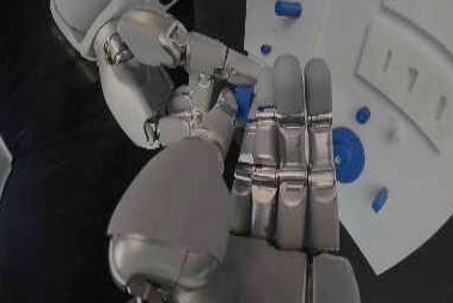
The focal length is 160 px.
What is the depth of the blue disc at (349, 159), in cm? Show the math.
Real size ≈ 5.5 cm
Endpoints: (347, 129), (351, 182)
Size in pixels = √((351 − 347)² + (182 − 129)²) = 53 px
Distance from the camera = focal length × real size ÷ size in pixels = 160 × 5.5 ÷ 53 = 16.6 cm
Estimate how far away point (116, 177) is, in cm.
74.6
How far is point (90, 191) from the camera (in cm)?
69.0
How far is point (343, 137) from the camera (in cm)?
16.4
